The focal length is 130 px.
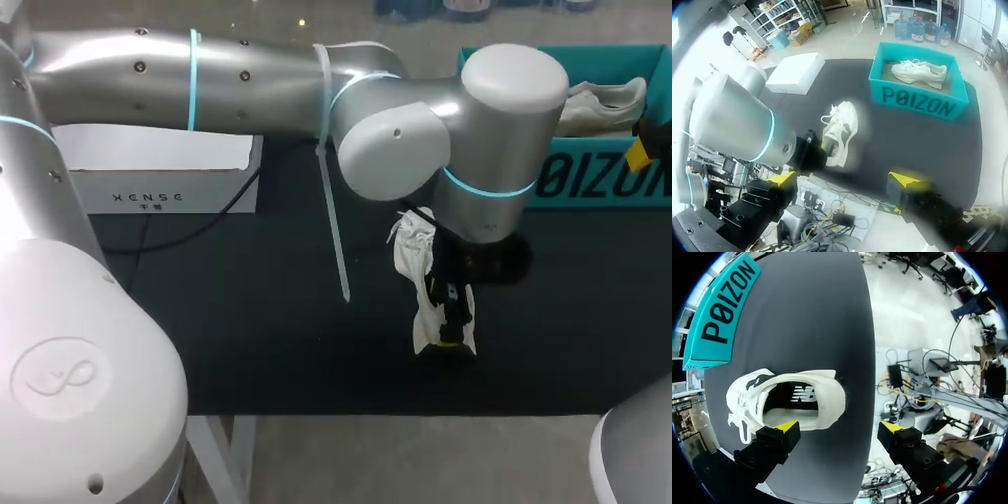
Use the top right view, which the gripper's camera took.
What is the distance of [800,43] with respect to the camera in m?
2.660

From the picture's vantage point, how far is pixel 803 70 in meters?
0.686

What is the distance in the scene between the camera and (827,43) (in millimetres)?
2316

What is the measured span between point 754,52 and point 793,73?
492.8 centimetres

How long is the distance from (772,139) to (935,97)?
0.488 metres

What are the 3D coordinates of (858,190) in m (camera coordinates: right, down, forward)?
(0.072, 0.249, 0.445)

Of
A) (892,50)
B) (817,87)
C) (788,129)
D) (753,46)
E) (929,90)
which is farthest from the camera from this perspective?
(753,46)

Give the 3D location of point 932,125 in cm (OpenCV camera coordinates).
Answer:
(39.4, -0.6, 43.9)

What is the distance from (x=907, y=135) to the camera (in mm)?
463

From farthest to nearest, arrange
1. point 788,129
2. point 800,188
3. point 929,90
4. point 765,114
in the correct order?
point 800,188, point 929,90, point 788,129, point 765,114

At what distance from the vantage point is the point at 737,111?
0.365 feet

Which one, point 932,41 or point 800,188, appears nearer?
point 800,188

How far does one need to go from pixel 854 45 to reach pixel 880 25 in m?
1.064

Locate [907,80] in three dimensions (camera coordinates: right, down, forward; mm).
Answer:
(326, -228, 531)

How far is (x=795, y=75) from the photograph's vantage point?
0.697m

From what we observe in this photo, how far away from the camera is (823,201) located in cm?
105.3

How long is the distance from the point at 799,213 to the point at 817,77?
116.4 cm

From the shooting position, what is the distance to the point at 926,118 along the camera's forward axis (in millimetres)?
457

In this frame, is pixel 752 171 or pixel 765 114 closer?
pixel 765 114

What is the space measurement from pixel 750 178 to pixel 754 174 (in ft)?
0.530

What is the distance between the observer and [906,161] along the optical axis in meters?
0.429

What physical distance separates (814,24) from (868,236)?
4469 millimetres

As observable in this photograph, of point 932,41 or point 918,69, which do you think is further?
point 932,41
